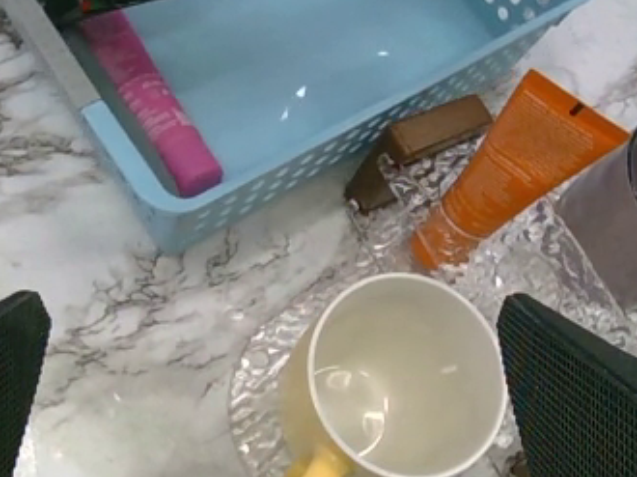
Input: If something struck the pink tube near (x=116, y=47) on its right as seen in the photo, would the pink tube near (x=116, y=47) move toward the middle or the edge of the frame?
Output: The edge.
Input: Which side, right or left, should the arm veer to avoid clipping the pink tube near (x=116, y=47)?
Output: Right.
